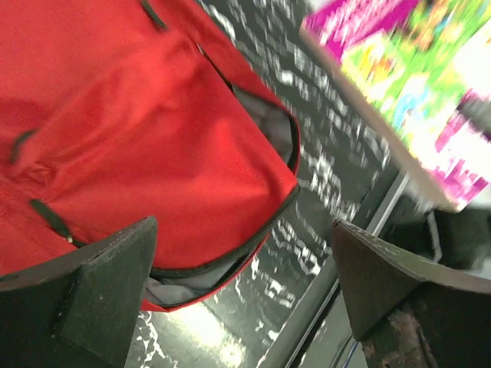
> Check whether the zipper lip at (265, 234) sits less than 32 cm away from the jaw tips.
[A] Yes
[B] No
A
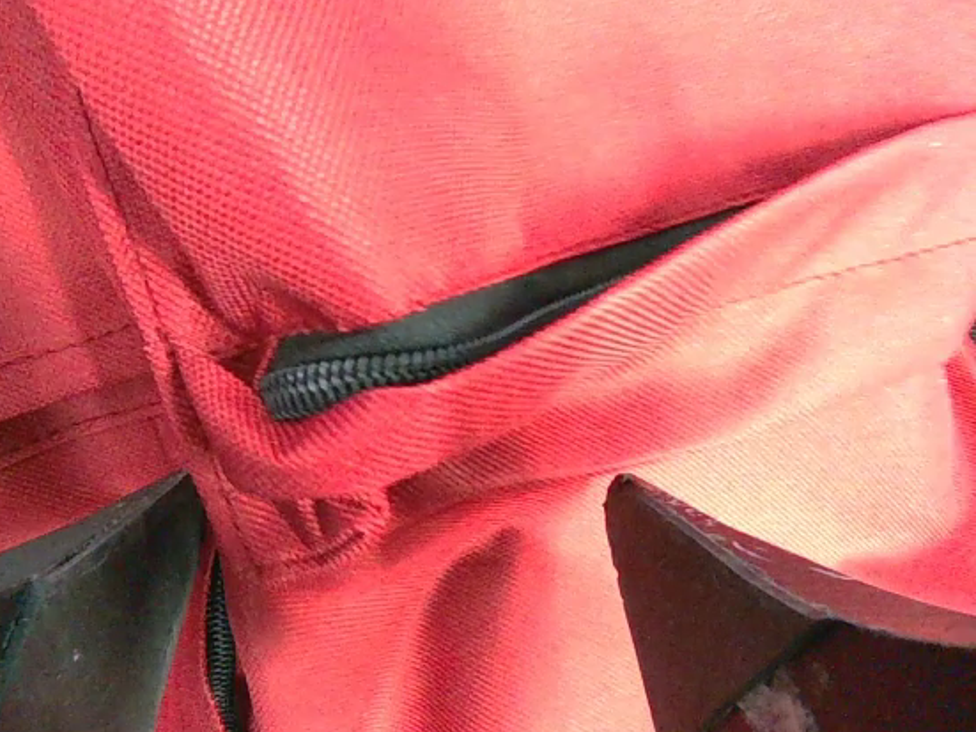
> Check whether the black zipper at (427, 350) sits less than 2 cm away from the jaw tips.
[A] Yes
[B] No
B
